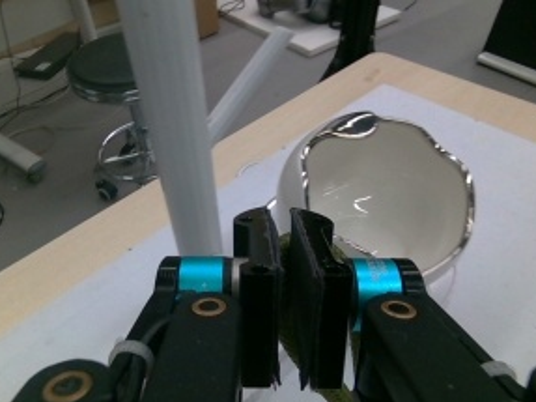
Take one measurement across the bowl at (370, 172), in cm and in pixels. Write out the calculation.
Physical size ≈ 13.2 cm
Edges: (289, 156), (471, 223)
Apparent size = √((471 - 289)² + (223 - 156)²) = 194 px
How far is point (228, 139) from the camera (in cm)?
48.9
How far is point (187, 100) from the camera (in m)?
0.118
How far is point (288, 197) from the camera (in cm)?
26.3
